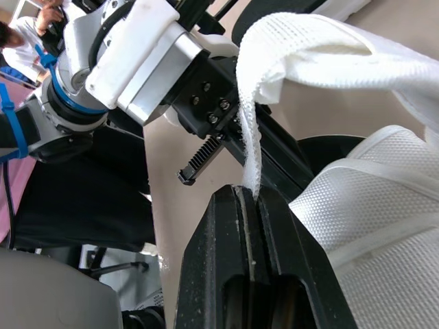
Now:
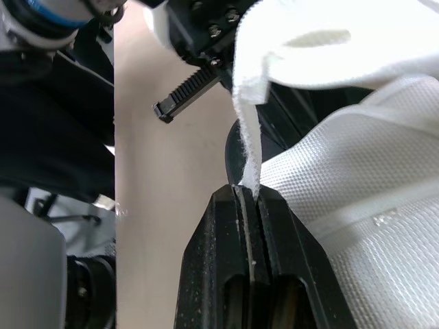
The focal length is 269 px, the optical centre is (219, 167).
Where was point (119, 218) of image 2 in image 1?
[163, 271]
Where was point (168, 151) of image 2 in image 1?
[197, 207]
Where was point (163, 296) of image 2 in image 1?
out of view
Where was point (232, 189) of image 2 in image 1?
on the gripper
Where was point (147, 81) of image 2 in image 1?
[172, 146]
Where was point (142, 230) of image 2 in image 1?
hidden
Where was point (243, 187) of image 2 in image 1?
on the gripper
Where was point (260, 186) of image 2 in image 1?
on the gripper
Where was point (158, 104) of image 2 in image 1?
[181, 172]
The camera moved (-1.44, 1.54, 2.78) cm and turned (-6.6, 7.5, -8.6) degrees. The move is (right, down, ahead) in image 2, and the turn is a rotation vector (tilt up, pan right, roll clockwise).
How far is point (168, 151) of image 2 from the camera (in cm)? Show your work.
In image 1: (197, 207)
Lens distortion: small
With the camera's turn undone = (197, 207) rotated by (6.6, -7.5, 8.6) degrees = (158, 170)
Parallax in y = 170 - 151 = 19 px
Pixels from centre = 170 - 167 = 3 px
Depth = (focal length * move down - pixels from centre * move ahead) / parallax = (269 * 1.54 - 3 * 2.78) / 19 = (414.26 - 8.34) / 19 = 405.92 / 19 = 21.4 cm
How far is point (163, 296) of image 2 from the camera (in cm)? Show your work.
In image 1: out of view, so can't triangulate
Depth ~ 16.9 cm
